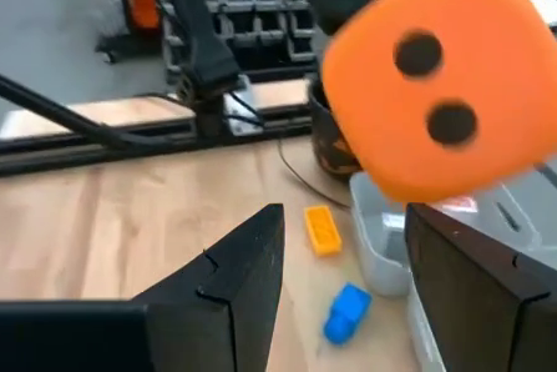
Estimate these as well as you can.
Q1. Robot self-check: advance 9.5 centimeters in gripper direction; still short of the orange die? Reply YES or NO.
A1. NO

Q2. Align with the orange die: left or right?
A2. right

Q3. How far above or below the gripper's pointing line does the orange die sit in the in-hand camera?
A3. up by 2.9 centimeters

